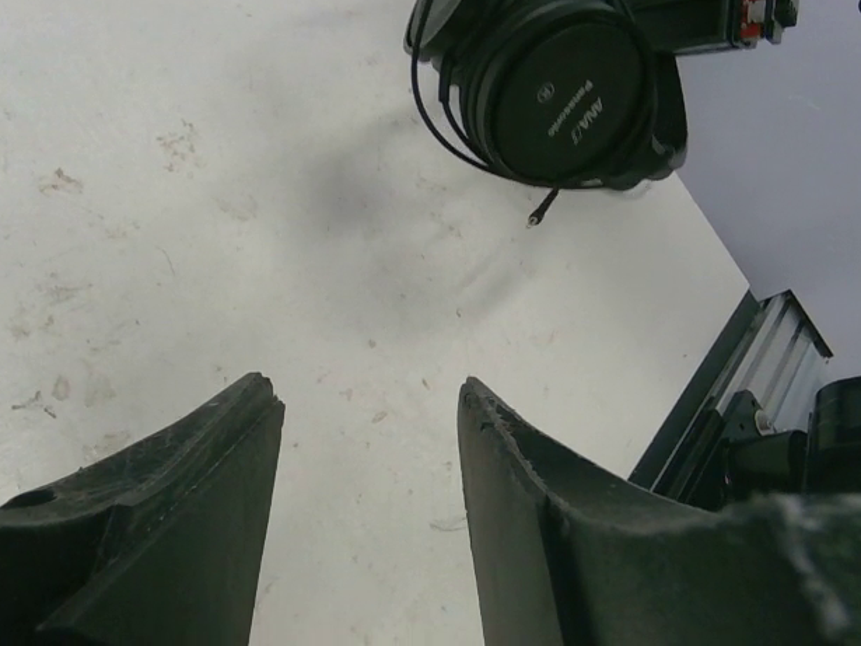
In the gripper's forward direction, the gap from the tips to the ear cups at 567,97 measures 118 mm.
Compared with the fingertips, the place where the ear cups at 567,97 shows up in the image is higher.
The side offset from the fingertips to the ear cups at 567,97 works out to 70 mm to the right.
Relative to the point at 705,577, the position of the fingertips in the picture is higher.
